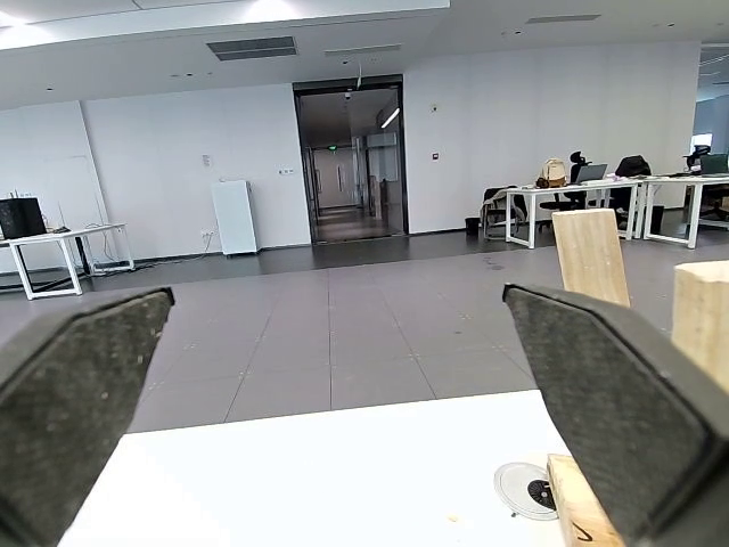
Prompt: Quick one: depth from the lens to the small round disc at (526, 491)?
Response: 309 mm

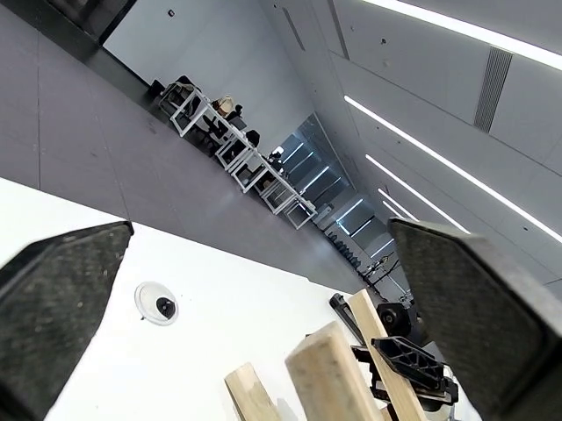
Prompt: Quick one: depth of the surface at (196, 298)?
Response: 362 mm

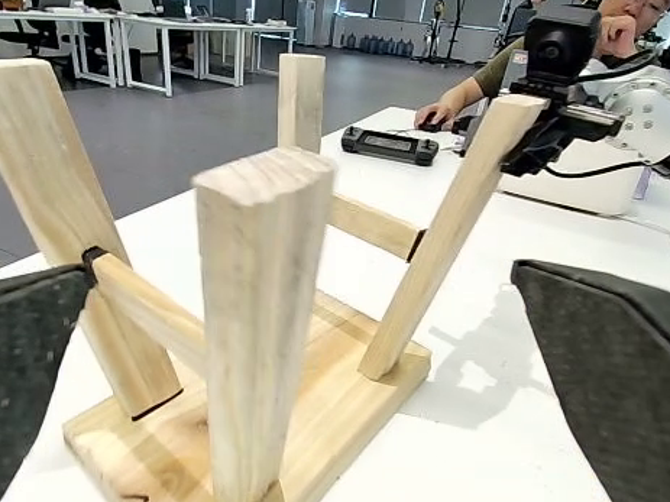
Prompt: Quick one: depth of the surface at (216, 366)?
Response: 160 mm

